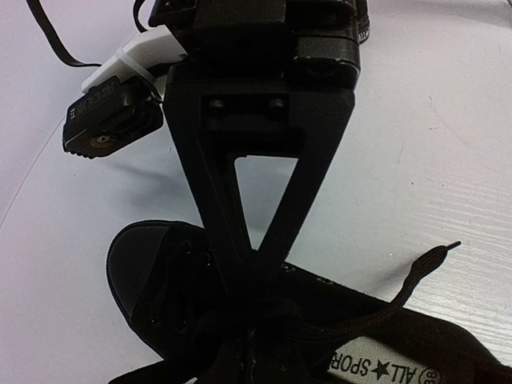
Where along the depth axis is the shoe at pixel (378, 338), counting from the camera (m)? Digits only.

0.113

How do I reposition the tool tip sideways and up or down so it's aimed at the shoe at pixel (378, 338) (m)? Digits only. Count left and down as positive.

(-0.065, 0.030)

